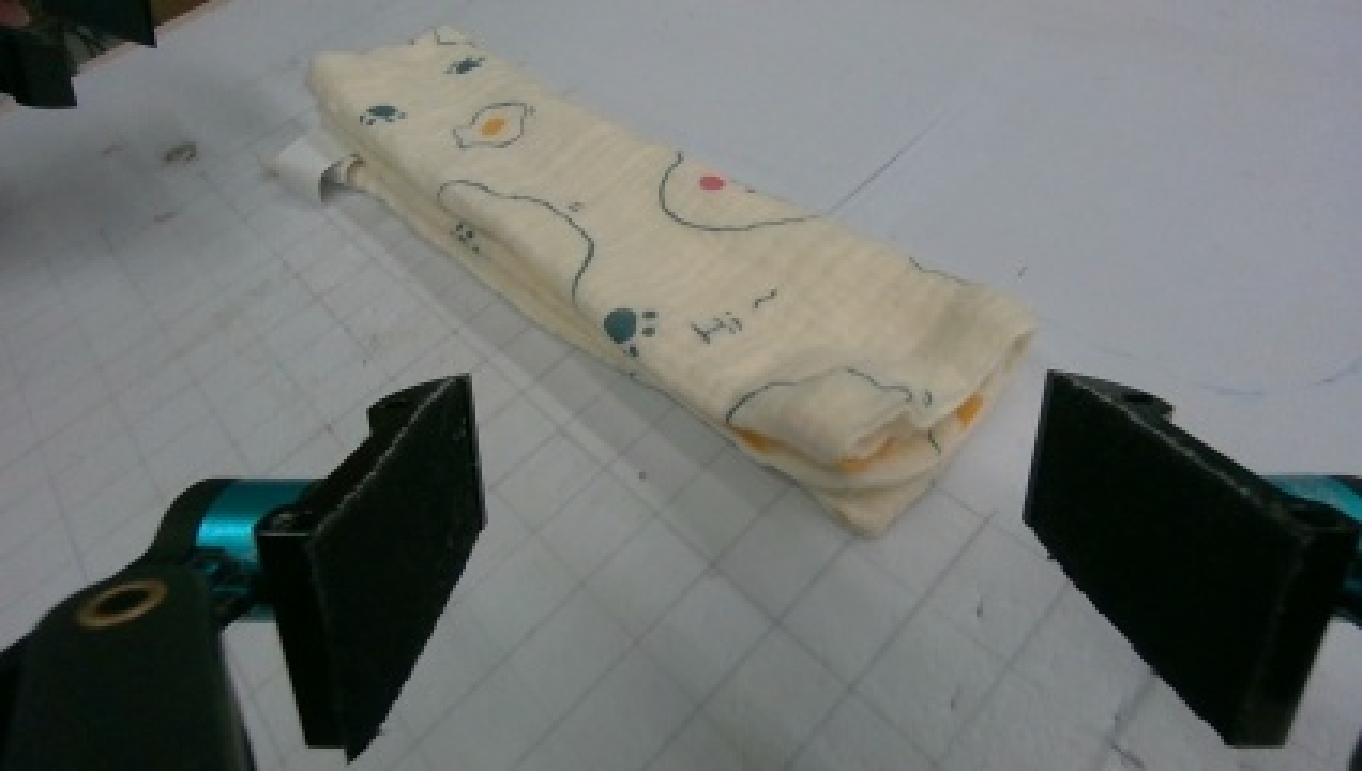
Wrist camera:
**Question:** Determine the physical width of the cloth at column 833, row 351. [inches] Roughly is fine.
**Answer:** About 3 inches.

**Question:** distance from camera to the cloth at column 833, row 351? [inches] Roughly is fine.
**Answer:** Its depth is about 6 inches.

